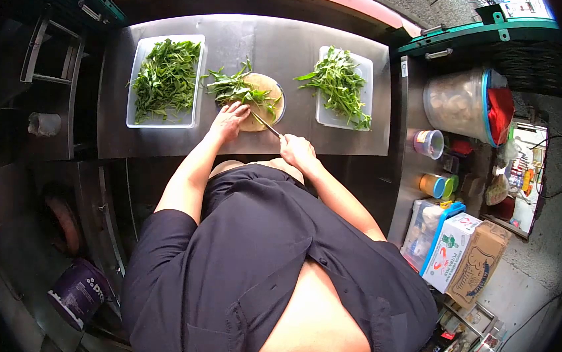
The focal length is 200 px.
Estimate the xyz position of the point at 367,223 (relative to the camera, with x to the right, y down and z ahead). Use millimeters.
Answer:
(213, 117, 461)

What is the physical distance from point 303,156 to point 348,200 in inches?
6.65

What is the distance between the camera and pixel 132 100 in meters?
0.574

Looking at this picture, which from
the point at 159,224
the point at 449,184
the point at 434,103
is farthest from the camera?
the point at 449,184

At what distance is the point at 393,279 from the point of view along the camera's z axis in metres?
0.220

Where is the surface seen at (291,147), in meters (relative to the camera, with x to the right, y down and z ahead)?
(0.030, -0.080, 0.584)

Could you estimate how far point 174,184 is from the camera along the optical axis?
372mm

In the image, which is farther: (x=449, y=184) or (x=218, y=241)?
(x=449, y=184)

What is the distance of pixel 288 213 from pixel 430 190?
0.991m

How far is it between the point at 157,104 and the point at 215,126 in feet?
0.877

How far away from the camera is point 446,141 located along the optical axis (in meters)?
0.930

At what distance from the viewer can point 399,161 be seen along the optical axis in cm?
94.5

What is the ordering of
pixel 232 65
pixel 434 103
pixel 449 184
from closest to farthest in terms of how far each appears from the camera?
pixel 232 65, pixel 434 103, pixel 449 184

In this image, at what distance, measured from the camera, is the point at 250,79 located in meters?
0.689

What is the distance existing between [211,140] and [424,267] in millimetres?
1221

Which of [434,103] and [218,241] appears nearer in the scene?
[218,241]

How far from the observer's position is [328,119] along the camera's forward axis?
809 millimetres

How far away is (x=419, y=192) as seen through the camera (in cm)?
101.3

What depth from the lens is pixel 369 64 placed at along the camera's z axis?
2.593 ft

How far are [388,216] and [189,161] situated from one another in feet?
3.419

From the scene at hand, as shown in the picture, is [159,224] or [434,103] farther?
[434,103]

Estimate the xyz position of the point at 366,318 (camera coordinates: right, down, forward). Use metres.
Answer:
(0.089, 0.148, 0.160)

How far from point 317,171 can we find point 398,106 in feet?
2.322
